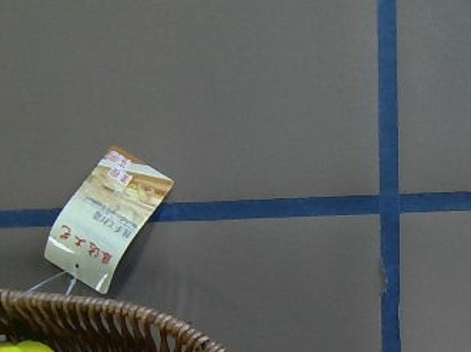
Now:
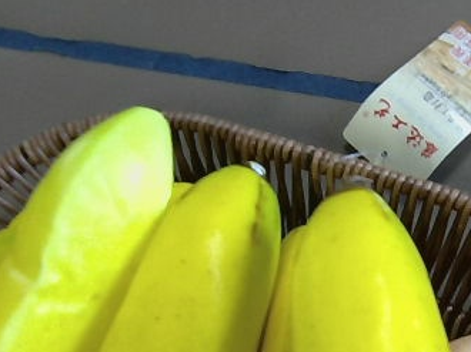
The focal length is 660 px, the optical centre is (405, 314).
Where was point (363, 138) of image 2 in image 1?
[58, 257]
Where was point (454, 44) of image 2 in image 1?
[111, 167]
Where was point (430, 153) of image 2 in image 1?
[107, 259]
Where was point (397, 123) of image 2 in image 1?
[78, 241]
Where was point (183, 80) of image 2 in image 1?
out of view
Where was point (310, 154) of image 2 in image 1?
out of view
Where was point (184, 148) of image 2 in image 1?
out of view
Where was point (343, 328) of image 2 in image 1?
out of view
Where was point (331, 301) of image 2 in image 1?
out of view
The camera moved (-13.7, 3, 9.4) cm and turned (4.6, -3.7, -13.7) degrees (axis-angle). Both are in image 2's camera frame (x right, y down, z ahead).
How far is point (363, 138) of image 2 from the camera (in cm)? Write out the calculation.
In image 1: (58, 257)
Lens distortion: small
Without the rotation = (58, 257) rotated by (-4.6, 3.7, 13.7) degrees = (129, 238)
Shift in x = 129 - 363 = -234 px
Pixels from centre = 129 - 405 = -276 px
Depth = (focal length × move right - pixels from centre × move ahead) / shift = (660 × (-13.7) - (-276) × 9.4) / (-234) = (-9042 - (-2594.4)) / (-234) = -6447.6 / (-234) = 27.6 cm
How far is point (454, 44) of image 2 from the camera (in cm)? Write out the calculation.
In image 1: (111, 167)
Lens distortion: small
Without the rotation = (111, 167) rotated by (-4.6, 3.7, 13.7) degrees = (200, 167)
Shift in x = 200 - 454 = -254 px
Pixels from centre = 200 - 405 = -205 px
Depth = (focal length × move right - pixels from centre × move ahead) / shift = (660 × (-13.7) - (-205) × 9.4) / (-254) = (-9042 - (-1927)) / (-254) = -7115 / (-254) = 28.0 cm
